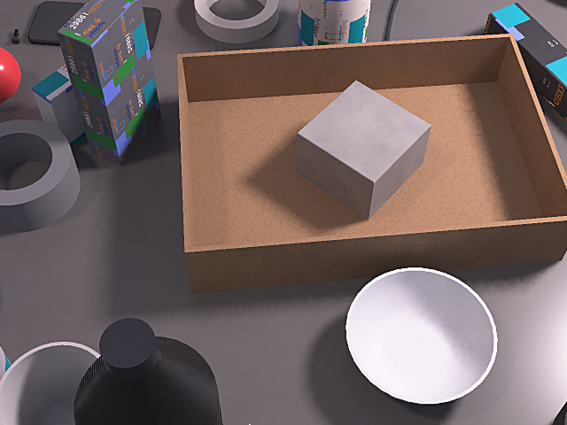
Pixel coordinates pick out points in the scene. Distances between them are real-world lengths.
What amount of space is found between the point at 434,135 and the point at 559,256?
20.0 cm

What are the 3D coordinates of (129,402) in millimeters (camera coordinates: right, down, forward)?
(-86, 106, 467)

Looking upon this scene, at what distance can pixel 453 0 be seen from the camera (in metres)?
1.08

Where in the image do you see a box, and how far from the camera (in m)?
(562,76), 0.948 m

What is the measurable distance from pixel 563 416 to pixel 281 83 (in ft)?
1.57

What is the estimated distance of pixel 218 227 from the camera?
868 mm

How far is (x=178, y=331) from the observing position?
80.1cm

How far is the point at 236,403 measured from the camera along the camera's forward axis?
0.76m

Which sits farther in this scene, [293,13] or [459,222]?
[293,13]

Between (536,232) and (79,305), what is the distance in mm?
451

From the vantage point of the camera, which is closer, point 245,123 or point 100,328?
point 100,328

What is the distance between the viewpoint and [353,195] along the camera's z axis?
0.86 m

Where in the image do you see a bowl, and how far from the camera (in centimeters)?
[421,336], 79.4 centimeters

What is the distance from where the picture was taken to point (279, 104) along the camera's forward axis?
0.97m

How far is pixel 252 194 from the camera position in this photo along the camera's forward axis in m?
0.89

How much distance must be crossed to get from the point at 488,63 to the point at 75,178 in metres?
0.49

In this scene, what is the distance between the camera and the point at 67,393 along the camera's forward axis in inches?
29.46

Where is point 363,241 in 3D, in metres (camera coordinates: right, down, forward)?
(0.076, 0.027, 0.780)

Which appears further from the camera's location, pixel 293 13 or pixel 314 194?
pixel 293 13
